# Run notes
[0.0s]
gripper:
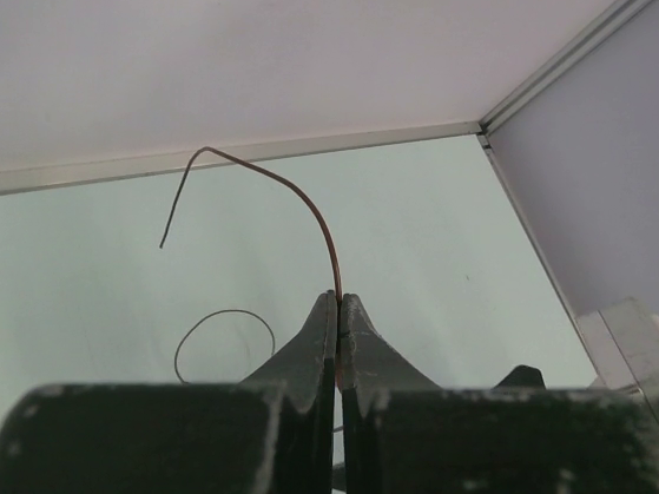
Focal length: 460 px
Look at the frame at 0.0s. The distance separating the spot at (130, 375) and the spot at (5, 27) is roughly 31.0 centimetres.
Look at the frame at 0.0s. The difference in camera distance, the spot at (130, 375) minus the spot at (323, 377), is 37.3 centimetres.
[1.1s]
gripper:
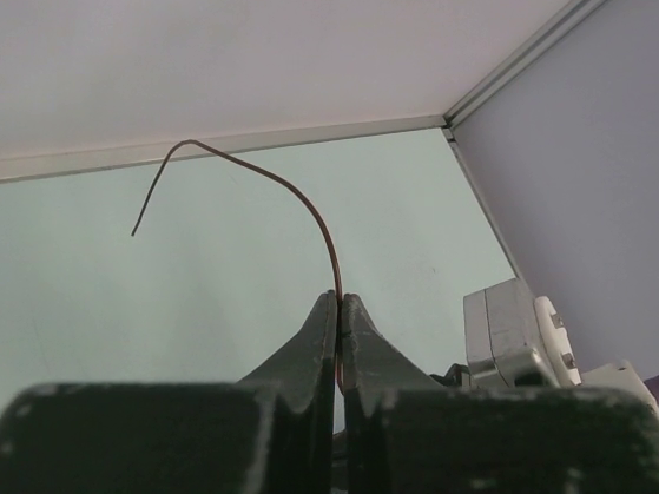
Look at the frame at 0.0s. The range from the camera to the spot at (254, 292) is 53.9 centimetres.
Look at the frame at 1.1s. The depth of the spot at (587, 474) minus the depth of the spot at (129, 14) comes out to -34.7 centimetres.
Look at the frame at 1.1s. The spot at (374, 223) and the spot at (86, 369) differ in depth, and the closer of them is the spot at (86, 369).
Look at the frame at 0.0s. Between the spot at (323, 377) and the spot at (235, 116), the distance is 51.0 centimetres.
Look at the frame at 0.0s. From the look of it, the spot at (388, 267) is 63.4 centimetres from the camera.
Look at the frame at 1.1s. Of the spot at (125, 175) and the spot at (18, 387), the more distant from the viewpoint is the spot at (125, 175).
